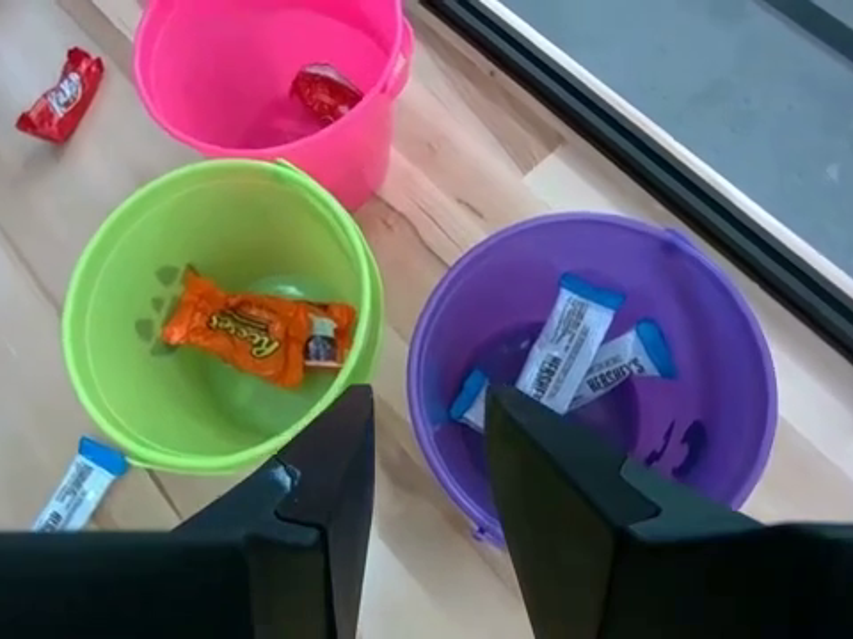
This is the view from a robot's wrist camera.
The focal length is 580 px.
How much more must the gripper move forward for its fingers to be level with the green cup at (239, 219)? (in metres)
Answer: It's 0.23 metres.
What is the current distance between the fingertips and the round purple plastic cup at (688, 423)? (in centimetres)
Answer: 22 centimetres away.
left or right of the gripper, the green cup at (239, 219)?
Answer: Pretty sure it's left.
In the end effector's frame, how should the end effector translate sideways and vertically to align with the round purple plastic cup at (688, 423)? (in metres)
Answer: It's 0.14 metres right and 0.09 metres down.
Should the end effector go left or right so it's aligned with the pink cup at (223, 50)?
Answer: Easy: left.
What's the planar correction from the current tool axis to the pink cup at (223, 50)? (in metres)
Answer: It's 0.12 metres left and 0.09 metres up.
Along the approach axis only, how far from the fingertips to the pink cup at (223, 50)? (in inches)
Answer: 12 inches.
